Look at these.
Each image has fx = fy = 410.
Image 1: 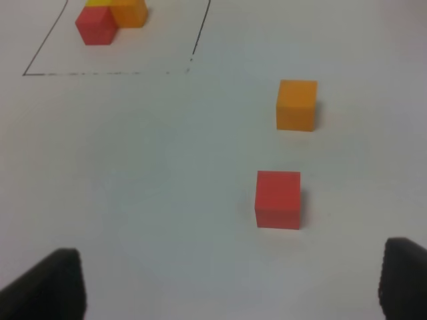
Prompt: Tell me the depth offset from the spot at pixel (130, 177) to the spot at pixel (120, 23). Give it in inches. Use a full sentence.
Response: Depth-wise, the spot at pixel (120, 23) exceeds the spot at pixel (130, 177) by 6.4 inches.

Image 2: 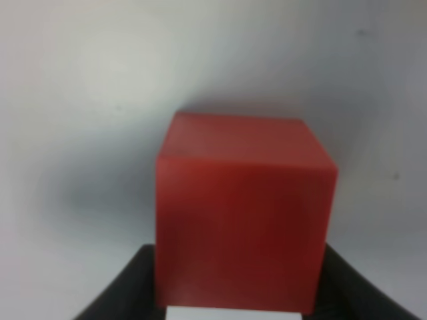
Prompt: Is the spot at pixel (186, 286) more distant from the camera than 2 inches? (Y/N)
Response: Y

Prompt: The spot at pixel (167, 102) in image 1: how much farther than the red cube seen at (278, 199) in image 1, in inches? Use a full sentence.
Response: Taking the red cube seen at (278, 199) in image 1 as the reference, the spot at pixel (167, 102) in image 1 is farther away by 6.0 inches.

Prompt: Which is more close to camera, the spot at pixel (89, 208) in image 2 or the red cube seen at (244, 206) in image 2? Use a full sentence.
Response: Of the spot at pixel (89, 208) in image 2 and the red cube seen at (244, 206) in image 2, the lower depth value goes to the red cube seen at (244, 206) in image 2.

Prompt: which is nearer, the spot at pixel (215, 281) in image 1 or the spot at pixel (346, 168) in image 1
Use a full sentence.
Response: Of the spot at pixel (346, 168) in image 1 and the spot at pixel (215, 281) in image 1, the one nearer the lens is the spot at pixel (215, 281) in image 1.

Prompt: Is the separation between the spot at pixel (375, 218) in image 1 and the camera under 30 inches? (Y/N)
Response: Y

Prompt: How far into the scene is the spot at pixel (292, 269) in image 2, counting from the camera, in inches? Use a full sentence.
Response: The distance between the lens and the spot at pixel (292, 269) in image 2 is 3.9 inches.

